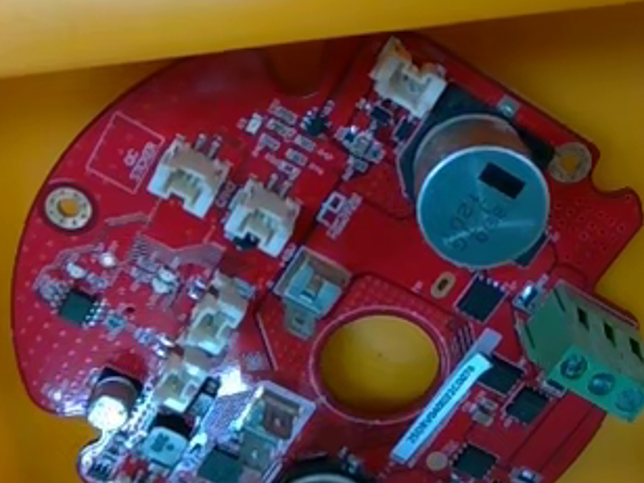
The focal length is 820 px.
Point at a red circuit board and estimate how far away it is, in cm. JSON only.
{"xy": [343, 155], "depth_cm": 11.2}
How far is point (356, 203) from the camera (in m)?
0.115
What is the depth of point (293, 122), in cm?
11.0
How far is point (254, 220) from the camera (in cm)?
10.8
